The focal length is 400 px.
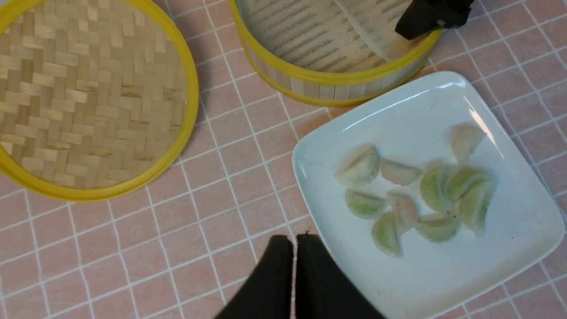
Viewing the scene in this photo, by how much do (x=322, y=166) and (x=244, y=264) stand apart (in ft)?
0.468

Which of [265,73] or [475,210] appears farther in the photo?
[265,73]

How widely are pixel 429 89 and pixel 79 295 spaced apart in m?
0.468

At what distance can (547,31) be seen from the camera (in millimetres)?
504

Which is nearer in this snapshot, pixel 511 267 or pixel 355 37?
pixel 511 267

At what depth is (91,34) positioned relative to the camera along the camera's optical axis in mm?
487

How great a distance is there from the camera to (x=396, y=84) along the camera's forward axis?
47.5cm

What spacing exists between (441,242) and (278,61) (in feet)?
0.870

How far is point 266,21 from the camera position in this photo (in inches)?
19.41

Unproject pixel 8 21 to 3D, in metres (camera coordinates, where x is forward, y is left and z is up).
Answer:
(0.469, 0.325, 0.168)

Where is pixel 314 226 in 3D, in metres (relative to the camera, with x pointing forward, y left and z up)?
(0.456, -0.033, -0.071)

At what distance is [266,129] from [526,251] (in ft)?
1.040

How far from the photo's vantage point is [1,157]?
0.464 metres

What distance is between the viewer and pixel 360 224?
447mm

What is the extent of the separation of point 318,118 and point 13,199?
1.260 feet

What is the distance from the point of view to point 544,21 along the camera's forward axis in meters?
0.508

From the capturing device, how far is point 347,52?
18.97 inches

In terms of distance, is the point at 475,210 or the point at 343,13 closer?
the point at 475,210

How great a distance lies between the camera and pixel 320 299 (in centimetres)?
8.0

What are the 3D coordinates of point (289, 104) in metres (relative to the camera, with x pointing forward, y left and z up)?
(0.499, -0.005, 0.075)

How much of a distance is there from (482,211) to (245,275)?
266mm
